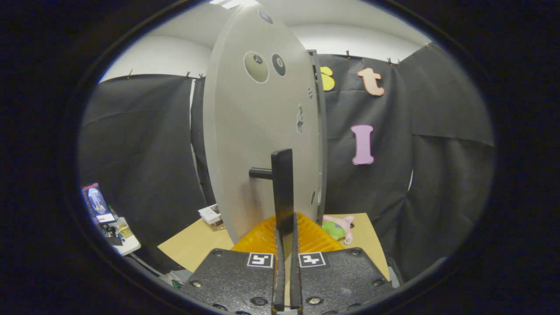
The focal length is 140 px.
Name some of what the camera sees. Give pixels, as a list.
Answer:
- shoe cabinet door (257,144)
- small box (211,214)
- tan tabletop (197,245)
- dark bar handle (282,188)

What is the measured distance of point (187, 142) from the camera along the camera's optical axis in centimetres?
84.5

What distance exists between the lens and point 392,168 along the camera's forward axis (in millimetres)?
542

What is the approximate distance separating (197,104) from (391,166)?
4.199ft

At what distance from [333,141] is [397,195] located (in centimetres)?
47.2

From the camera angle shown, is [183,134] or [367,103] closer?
[367,103]

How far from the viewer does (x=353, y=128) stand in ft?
1.844

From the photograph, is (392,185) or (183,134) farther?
(183,134)

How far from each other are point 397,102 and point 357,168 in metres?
0.463

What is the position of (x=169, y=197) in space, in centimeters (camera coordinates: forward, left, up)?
(71.1, 76.9, -26.8)

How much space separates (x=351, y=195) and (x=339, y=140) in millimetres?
292

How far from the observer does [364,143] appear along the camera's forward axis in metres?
0.558

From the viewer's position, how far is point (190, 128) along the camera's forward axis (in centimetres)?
85.5

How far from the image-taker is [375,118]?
532mm

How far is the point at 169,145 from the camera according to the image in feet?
2.359

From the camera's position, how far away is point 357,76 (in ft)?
1.692

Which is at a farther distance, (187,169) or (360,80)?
(187,169)

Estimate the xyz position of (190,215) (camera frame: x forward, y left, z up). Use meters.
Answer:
(0.831, 0.699, -0.449)
